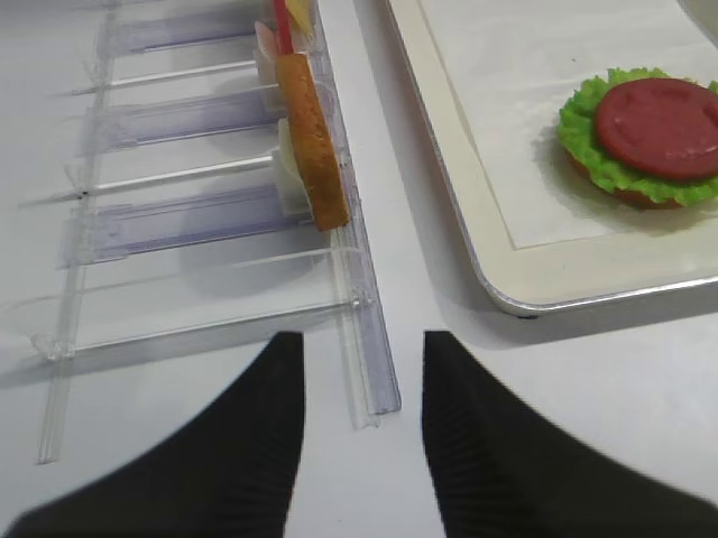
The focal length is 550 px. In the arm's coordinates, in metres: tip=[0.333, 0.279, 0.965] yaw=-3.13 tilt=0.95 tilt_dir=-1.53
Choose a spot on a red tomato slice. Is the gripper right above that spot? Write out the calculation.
Red tomato slice: pixel (656, 123)
Spot straight below the gripper: (376, 495)
Gap right in the picture ~ 0.176 m
Gap up in the picture ~ 0.201 m
Picture right, in the arm's axes = (cos(yaw), sin(yaw)) = (cos(-3.13), sin(-3.13)) = (-1.000, -0.012)
Picture up, in the arm's axes = (-sin(yaw), cos(yaw)) = (0.012, -1.000)
Move = gap right * picture right + gap up * picture up = 0.176 * (-1.000, -0.012) + 0.201 * (0.012, -1.000) = (-0.174, -0.203) m
Goal = tip + move = (0.333, 0.279) + (-0.174, -0.203) = (0.159, 0.076) m
Length of the move = sqrt((-0.174)**2 + (-0.203)**2) = 0.267 m
Lined up (within 0.02 m)? 0.267 >= 0.02, so no
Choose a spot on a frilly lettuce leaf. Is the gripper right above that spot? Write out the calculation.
Frilly lettuce leaf: pixel (611, 174)
Spot straight below the gripper: (376, 495)
Gap right in the picture ~ 0.144 m
Gap up in the picture ~ 0.168 m
Picture right, in the arm's axes = (cos(yaw), sin(yaw)) = (cos(-3.13), sin(-3.13)) = (-1.000, -0.012)
Picture up, in the arm's axes = (-sin(yaw), cos(yaw)) = (0.012, -1.000)
Move = gap right * picture right + gap up * picture up = 0.144 * (-1.000, -0.012) + 0.168 * (0.012, -1.000) = (-0.142, -0.170) m
Goal = tip + move = (0.333, 0.279) + (-0.142, -0.170) = (0.191, 0.109) m
Length of the move = sqrt((-0.142)**2 + (-0.170)**2) = 0.222 m
Lined up (within 0.02 m)? 0.222 >= 0.02, so no
